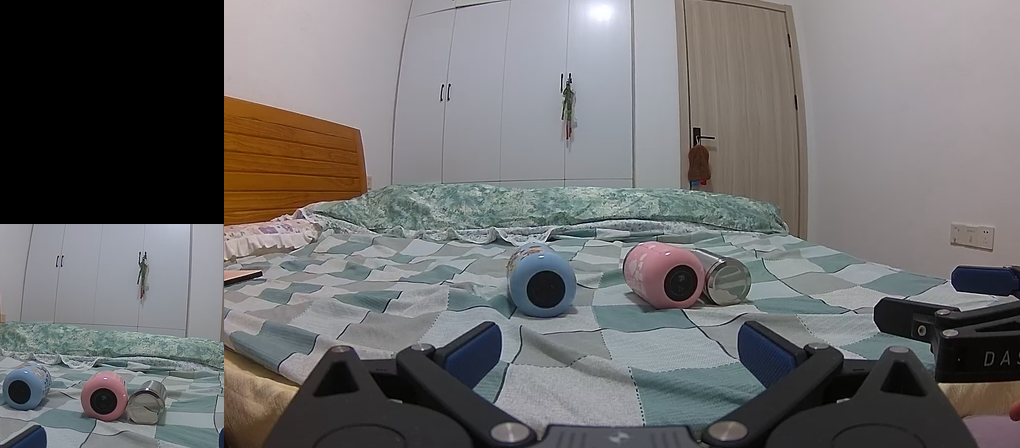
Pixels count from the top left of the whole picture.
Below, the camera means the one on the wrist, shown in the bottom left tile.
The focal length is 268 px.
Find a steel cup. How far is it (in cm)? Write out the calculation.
Pixel: (148, 407)
Edge pixels: (128, 400), (165, 404)
Size in the image = √((165 − 128)² + (404 − 400)²) = 37 px
Physical size ≈ 6.3 cm
Depth = focal length × physical size ÷ size in the image = 268 × 6.3 ÷ 37 = 45.6 cm
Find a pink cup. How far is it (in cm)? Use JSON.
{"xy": [104, 397], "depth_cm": 44.0}
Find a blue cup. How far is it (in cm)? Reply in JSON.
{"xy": [26, 388], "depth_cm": 45.6}
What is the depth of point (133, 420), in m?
0.45
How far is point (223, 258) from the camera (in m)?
2.13
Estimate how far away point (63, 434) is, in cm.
35.5
